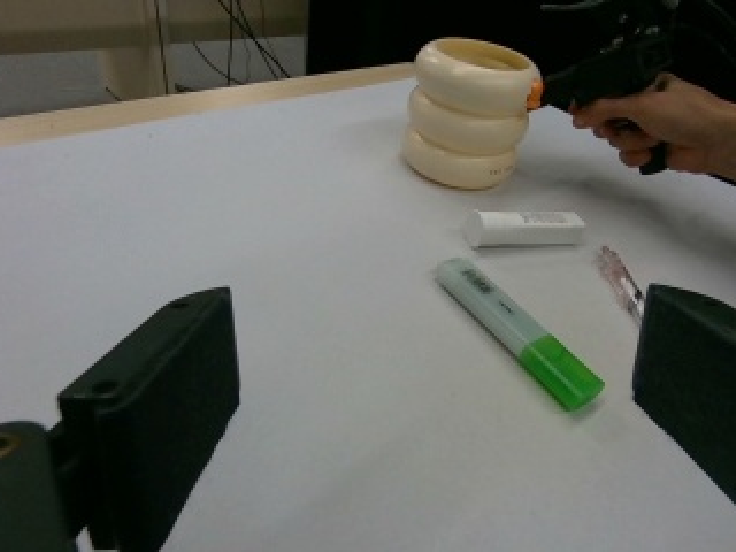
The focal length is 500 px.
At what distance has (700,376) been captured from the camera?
3.10 inches

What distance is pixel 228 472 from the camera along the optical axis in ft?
0.689

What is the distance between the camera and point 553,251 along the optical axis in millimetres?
366

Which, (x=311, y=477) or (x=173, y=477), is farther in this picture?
(x=311, y=477)

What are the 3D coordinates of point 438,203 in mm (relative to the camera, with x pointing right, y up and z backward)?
(57, 58, -400)

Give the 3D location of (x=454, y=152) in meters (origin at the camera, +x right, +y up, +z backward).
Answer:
(0.071, 0.101, -0.408)

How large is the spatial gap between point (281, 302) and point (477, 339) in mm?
115

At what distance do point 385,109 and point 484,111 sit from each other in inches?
7.07

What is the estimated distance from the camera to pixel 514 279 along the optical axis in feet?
1.101

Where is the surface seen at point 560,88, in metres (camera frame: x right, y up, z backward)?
(0.155, 0.151, -0.392)

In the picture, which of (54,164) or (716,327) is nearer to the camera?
(716,327)

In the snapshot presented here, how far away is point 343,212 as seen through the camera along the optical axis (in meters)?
0.372

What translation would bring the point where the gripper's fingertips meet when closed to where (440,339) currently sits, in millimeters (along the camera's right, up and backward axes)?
(25, -29, -171)

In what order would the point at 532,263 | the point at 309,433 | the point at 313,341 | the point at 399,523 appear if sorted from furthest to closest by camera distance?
the point at 532,263, the point at 313,341, the point at 309,433, the point at 399,523

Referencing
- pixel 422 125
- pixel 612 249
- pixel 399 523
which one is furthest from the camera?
pixel 422 125

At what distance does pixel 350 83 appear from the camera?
64.2cm

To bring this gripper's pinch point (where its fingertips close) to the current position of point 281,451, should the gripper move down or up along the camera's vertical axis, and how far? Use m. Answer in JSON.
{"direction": "down", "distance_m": 0.069}

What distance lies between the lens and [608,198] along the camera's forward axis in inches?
17.52

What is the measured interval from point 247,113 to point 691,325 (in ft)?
1.533

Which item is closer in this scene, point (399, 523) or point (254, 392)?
point (399, 523)

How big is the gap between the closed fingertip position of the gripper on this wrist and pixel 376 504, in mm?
128

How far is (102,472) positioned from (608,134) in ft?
1.446

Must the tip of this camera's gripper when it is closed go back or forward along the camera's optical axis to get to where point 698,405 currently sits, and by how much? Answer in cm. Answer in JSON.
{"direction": "back", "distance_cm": 3.3}

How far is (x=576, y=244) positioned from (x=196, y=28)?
1.633m

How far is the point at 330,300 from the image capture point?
0.297 m

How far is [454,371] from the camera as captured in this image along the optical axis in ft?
0.873

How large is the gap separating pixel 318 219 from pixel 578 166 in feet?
0.940
